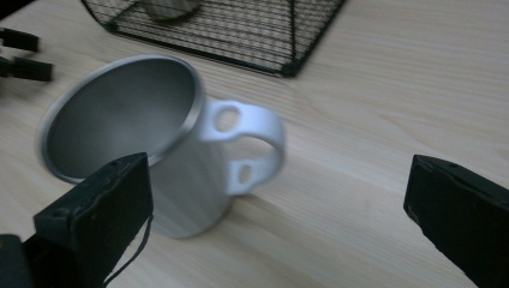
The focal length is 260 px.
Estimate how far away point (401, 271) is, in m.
0.161
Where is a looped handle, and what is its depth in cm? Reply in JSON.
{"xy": [247, 145], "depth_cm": 23.4}
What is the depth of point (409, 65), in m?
0.262
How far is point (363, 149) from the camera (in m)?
0.215
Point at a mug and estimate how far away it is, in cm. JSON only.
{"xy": [141, 138], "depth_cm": 17.2}
